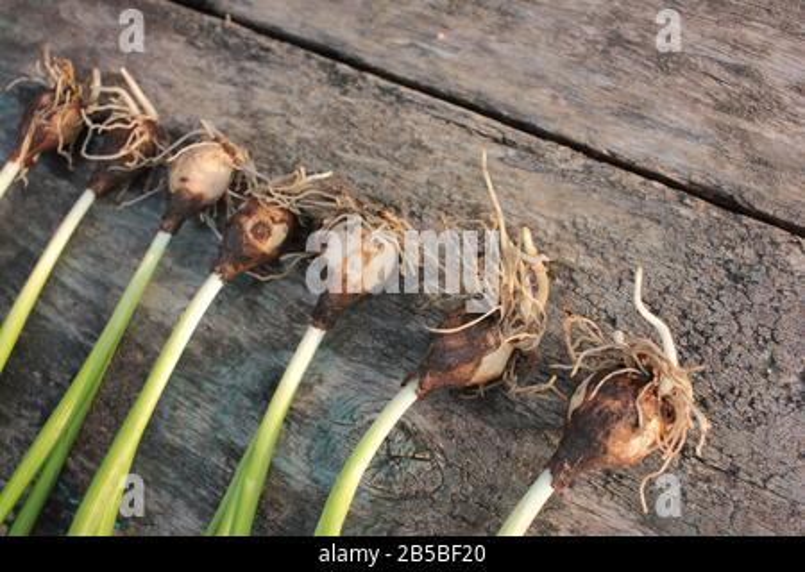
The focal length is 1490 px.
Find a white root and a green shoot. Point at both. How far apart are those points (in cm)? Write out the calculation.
White root: at (655, 322), depth ~ 30.5 cm
Green shoot: at (138, 422), depth ~ 33.5 cm
Offset across the image ~ 11.4 cm
Depth offset = 33.5 - 30.5 = 3.0 cm
Total distance = sqrt(offset across the image**2 + depth offset**2) = sqrt(11.4**2 + 3.0**2) = 11.8 cm
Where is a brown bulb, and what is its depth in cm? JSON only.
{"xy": [197, 183], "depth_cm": 34.9}
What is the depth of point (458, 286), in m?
0.335
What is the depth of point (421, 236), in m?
0.343
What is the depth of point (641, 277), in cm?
32.6
